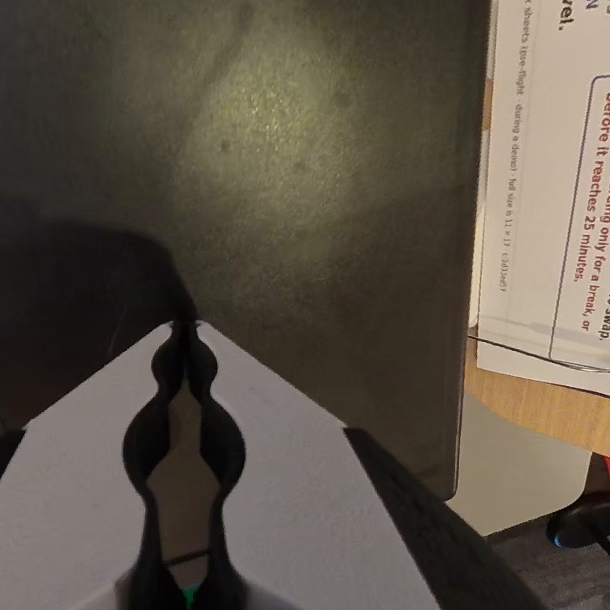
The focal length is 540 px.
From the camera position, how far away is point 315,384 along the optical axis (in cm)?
17.7

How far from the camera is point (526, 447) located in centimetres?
59.2

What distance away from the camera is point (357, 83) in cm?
14.2

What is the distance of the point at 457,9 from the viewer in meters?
0.145

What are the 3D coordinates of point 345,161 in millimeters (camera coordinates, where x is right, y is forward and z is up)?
(8, 150, 35)

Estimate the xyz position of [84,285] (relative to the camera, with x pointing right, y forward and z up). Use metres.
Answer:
(-0.057, 0.133, 0.005)

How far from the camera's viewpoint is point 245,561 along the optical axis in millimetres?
68

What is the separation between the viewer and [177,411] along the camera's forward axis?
0.161 m

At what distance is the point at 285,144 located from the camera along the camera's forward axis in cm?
14.1

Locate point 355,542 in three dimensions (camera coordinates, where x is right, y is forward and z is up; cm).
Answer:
(0.6, 7.4, -3.3)

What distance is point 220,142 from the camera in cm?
13.4

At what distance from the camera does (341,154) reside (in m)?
0.148
